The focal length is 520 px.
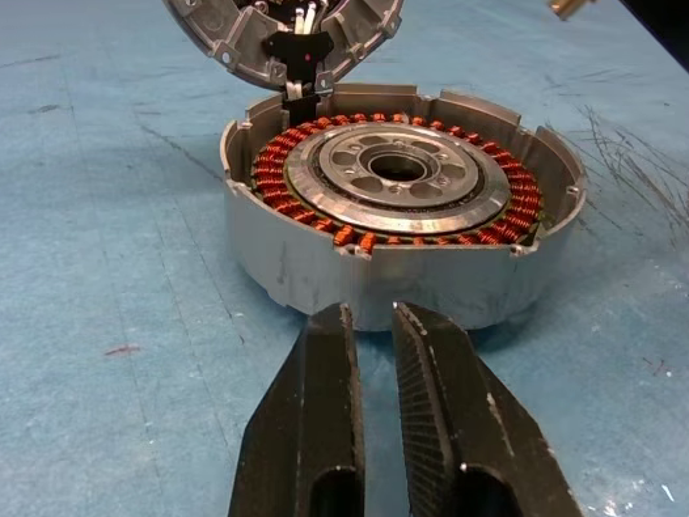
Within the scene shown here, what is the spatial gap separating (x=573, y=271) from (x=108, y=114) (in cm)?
19.4

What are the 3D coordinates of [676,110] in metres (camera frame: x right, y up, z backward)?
(0.177, 0.079, -0.279)

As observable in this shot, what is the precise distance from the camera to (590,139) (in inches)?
9.48

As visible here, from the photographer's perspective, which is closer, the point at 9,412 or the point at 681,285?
the point at 9,412

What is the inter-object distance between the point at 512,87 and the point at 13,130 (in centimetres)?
24.6

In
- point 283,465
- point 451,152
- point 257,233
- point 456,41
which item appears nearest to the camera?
point 283,465

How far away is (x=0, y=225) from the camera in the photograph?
6.01 inches

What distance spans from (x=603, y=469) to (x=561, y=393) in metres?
0.020

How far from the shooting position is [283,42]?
0.518ft

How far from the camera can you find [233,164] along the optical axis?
0.140 meters

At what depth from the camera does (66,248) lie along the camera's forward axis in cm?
14.7

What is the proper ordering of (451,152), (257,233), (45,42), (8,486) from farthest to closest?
(45,42) > (451,152) > (257,233) > (8,486)

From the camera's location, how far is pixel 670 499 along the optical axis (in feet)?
0.333

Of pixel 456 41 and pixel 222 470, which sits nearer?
pixel 222 470

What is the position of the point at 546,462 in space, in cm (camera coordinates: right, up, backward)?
(2.5, -2.5, -6.2)

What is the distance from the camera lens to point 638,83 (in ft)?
1.017

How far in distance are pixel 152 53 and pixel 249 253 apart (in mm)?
214

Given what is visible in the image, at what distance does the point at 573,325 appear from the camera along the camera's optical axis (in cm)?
14.0

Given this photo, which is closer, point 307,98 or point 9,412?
point 9,412

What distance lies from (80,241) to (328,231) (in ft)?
0.260

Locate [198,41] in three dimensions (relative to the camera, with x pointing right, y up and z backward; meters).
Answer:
(-0.041, 0.062, -0.145)

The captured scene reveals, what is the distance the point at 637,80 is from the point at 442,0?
19.7cm

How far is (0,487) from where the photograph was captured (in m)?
0.091
